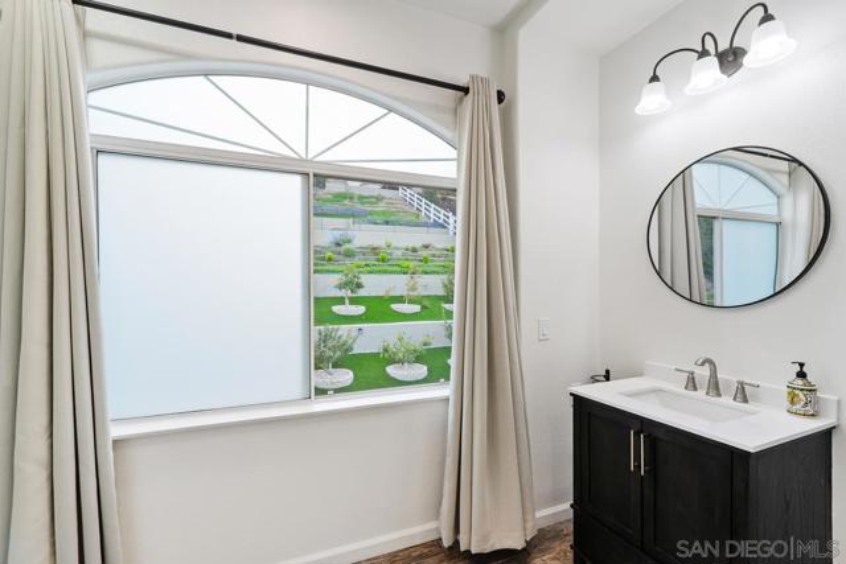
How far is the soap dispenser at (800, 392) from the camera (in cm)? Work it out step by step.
Endpoints: (802, 361), (801, 416)
Actual size ~ 20.4 cm
Size in pixels = sqrt((802 - 801)**2 + (416 - 361)**2) = 55 px
Focal length ~ 380 px
Depth = focal length * actual size / size in pixels = 380 * 20.4 / 55 = 140.9 cm
